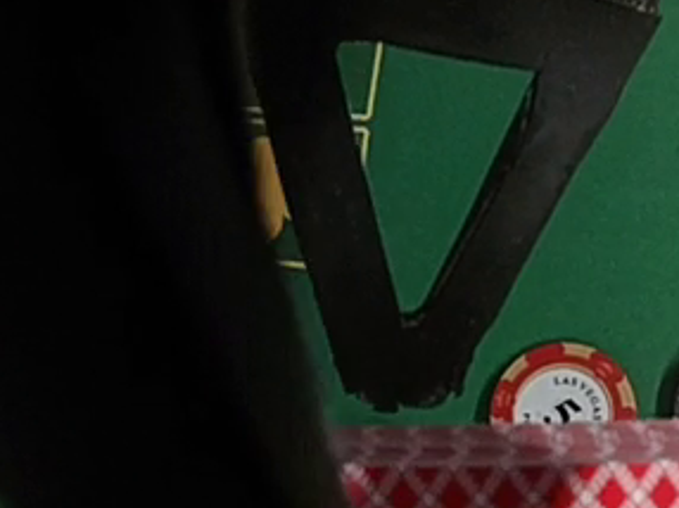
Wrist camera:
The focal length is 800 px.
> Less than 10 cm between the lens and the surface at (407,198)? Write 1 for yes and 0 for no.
0
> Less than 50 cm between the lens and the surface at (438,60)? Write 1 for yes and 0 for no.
1
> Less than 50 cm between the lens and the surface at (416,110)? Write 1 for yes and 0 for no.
1
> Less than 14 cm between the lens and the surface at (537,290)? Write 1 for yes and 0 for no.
0
